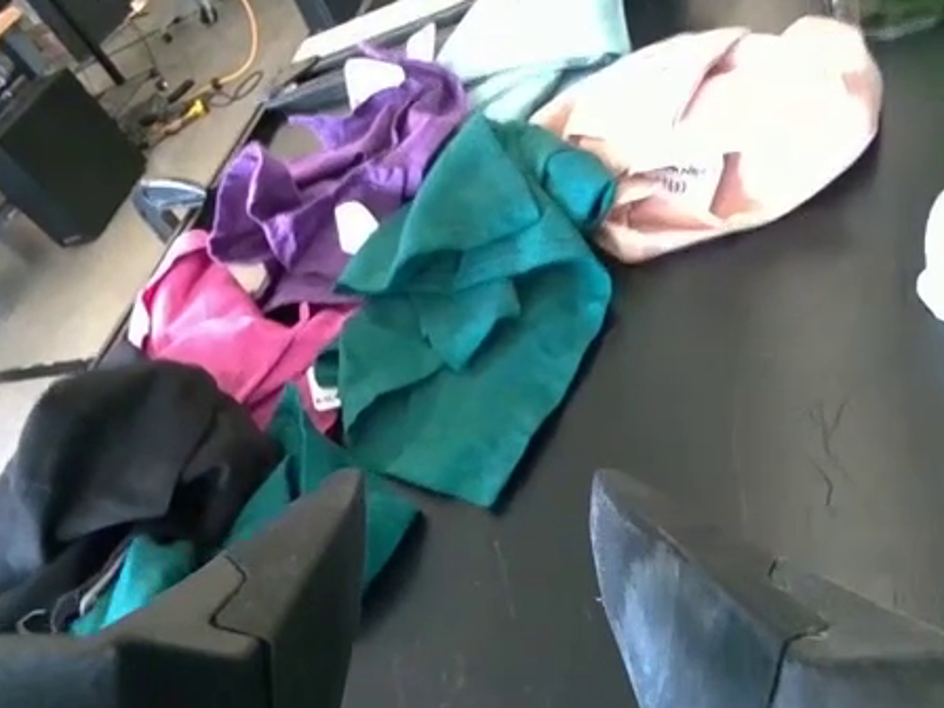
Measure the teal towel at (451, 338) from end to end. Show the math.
Actual size: about 19.8 cm
Edge pixels: (381, 471), (557, 140)
Size in pixels = sqrt((557 - 381)^2 + (471 - 140)^2) = 375 px
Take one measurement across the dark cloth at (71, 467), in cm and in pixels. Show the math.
Actual size: about 7.8 cm
Edge pixels: (43, 397), (107, 557)
Size in pixels = sqrt((107 - 43)^2 + (557 - 397)^2) = 172 px
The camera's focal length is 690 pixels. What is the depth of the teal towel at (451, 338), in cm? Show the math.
Depth = focal length * actual size / size in pixels = 690 * 19.8 / 375 = 36.4 cm
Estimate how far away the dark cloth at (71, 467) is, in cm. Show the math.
Depth = focal length * actual size / size in pixels = 690 * 7.8 / 172 = 31.3 cm
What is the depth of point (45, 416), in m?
0.304
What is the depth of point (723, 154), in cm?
31.7
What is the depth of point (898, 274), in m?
0.273
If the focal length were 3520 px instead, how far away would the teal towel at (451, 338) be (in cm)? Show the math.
Depth = focal length * actual size / size in pixels = 3520 * 19.8 / 375 = 185.9 cm
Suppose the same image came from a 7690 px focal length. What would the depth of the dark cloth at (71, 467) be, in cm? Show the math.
Depth = focal length * actual size / size in pixels = 7690 * 7.8 / 172 = 348.7 cm
